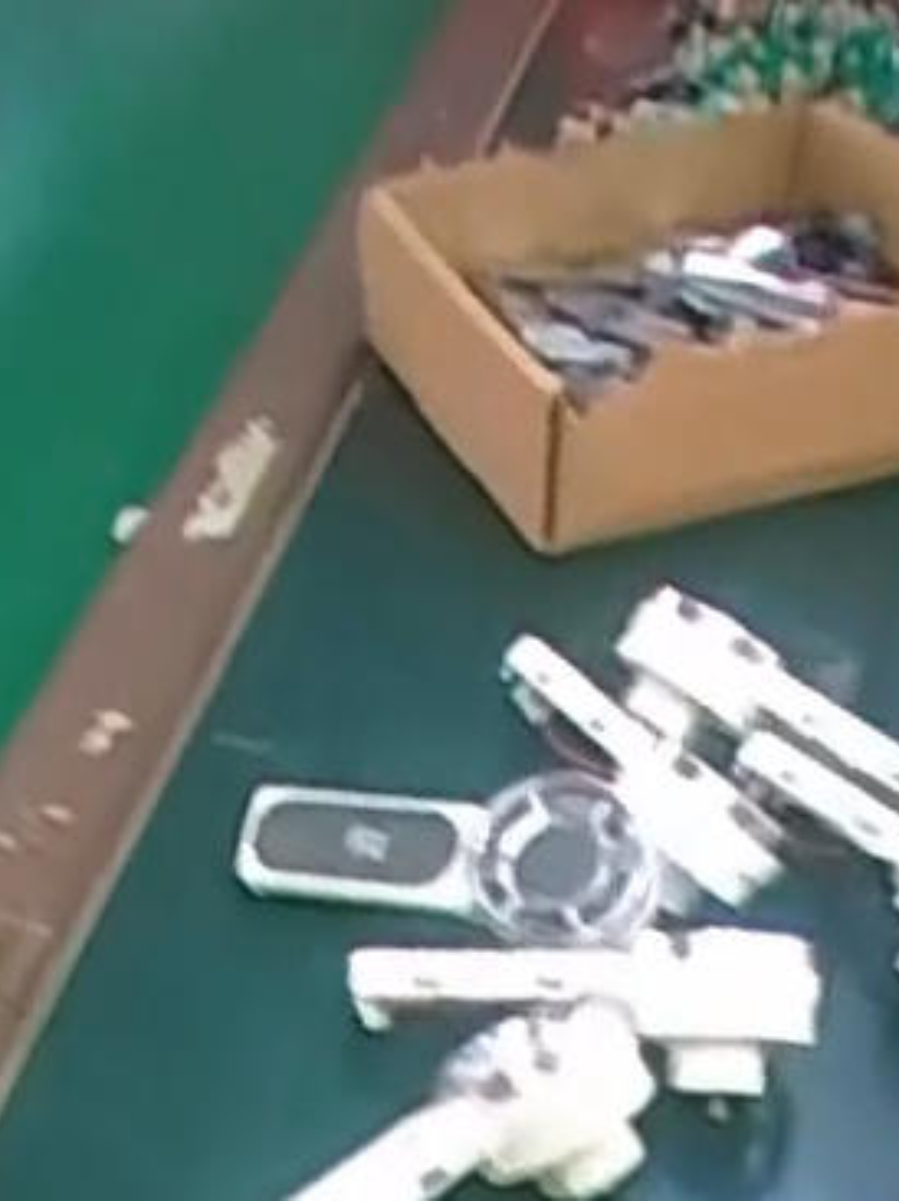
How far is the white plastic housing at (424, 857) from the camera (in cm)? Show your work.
Edges: (234, 862), (663, 865)
True span ≈ 9.5 cm
Span in the image = √((663 − 234)² + (865 − 862)²) = 429 px
Focal length ≈ 2170 px
Depth = focal length × true span / span in the image = 2170 × 9.5 / 429 = 48.1 cm
